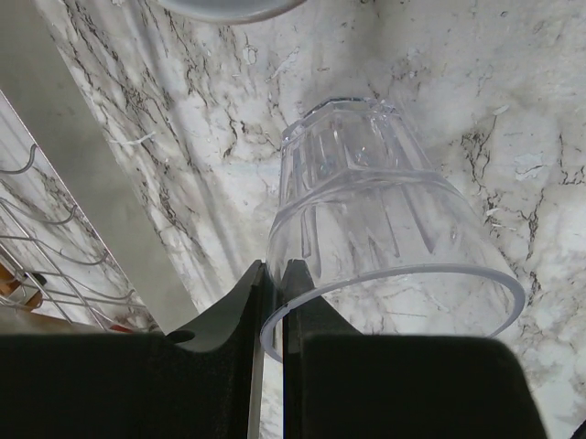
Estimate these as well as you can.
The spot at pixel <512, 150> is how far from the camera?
About 0.160 m.
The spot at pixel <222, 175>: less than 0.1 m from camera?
No.
